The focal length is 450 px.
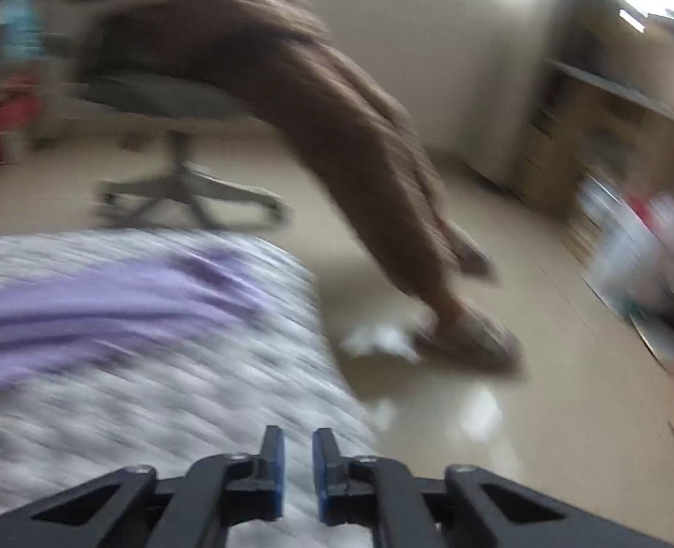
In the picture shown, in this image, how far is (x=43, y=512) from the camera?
6.0 cm

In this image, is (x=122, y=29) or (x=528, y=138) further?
(x=528, y=138)

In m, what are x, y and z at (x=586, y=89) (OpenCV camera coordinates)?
(1.199, -0.911, 1.782)

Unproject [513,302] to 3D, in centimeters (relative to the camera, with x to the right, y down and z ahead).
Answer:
(52.9, 7.3, 127.4)

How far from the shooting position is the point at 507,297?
1293 millimetres

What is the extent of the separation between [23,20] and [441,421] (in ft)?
6.075

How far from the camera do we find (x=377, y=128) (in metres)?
0.841

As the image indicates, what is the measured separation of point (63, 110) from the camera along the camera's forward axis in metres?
1.649

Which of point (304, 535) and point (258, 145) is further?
point (258, 145)

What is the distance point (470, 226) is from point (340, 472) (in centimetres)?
169.5

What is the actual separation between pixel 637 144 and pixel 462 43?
99.5 cm

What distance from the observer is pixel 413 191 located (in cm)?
89.8

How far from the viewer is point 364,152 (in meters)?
0.843

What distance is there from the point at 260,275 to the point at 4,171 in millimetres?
1677

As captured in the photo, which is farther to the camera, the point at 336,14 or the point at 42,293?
the point at 336,14

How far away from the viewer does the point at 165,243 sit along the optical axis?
14.60 inches

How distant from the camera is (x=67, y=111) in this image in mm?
1671

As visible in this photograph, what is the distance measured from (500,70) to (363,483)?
8.073 ft

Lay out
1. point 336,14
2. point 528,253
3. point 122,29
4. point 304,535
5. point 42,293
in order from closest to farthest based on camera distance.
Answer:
point 304,535 → point 42,293 → point 122,29 → point 528,253 → point 336,14

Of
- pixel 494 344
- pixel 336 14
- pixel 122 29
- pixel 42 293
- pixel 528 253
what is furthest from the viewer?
pixel 336 14

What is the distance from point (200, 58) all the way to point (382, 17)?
149.2 cm

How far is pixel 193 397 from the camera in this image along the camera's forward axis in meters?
0.237

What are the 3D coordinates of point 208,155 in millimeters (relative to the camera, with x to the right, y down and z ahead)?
(-519, -499, 1760)
